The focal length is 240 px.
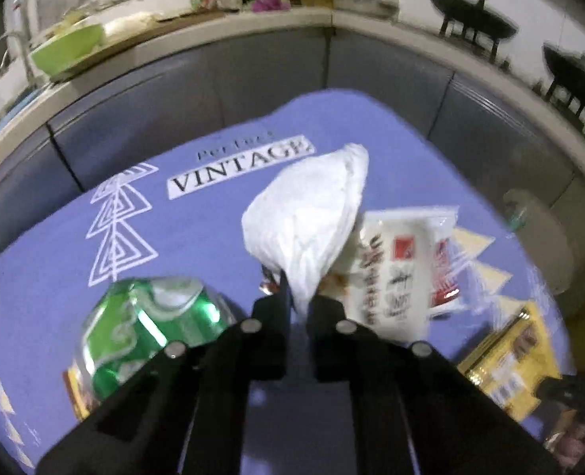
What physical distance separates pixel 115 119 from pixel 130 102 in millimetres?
47

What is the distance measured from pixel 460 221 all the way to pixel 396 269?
150 millimetres

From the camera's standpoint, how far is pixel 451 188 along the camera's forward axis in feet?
0.763

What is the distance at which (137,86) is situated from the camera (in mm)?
347

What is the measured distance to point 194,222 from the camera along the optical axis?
0.207 meters

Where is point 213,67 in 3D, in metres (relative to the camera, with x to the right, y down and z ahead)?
(-0.182, -0.379, 0.433)

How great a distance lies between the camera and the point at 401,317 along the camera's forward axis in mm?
121

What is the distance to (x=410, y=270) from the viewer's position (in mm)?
122

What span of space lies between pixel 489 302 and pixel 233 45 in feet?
2.112

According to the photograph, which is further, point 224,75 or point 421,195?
point 224,75

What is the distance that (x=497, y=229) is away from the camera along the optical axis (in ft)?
0.660

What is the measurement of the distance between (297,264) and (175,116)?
0.517 m

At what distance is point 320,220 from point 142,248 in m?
0.164

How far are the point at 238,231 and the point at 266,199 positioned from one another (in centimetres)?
6.5

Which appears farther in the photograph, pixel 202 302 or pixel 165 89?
pixel 165 89

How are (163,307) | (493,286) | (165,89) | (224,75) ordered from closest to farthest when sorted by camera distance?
(163,307)
(493,286)
(165,89)
(224,75)

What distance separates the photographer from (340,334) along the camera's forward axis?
8.0 cm

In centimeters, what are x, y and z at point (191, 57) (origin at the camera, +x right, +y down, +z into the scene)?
(-21.8, -37.6, 38.0)

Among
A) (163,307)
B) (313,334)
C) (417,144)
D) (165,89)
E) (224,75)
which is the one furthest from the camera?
(224,75)

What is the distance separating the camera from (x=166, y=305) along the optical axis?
11.0cm

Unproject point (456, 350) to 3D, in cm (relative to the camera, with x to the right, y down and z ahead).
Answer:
(13.0, 9.4, 14.8)

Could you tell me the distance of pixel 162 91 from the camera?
0.395 meters

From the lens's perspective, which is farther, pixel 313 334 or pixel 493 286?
pixel 493 286
